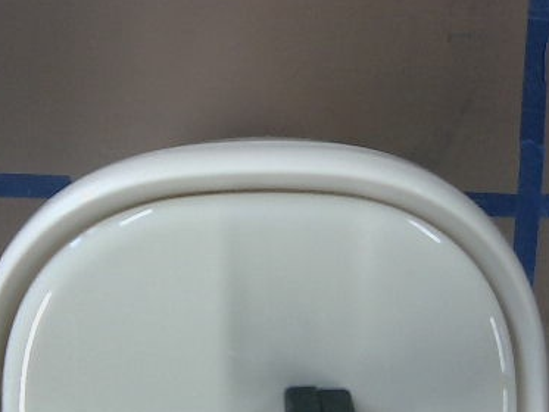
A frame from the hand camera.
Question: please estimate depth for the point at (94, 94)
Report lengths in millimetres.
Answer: 273 mm

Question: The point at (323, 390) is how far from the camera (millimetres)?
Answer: 159 mm

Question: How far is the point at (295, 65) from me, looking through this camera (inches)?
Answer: 10.7 in

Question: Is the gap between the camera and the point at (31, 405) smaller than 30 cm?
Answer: yes

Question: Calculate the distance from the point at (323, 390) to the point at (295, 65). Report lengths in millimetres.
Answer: 151 mm

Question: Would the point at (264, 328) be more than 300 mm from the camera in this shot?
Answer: no

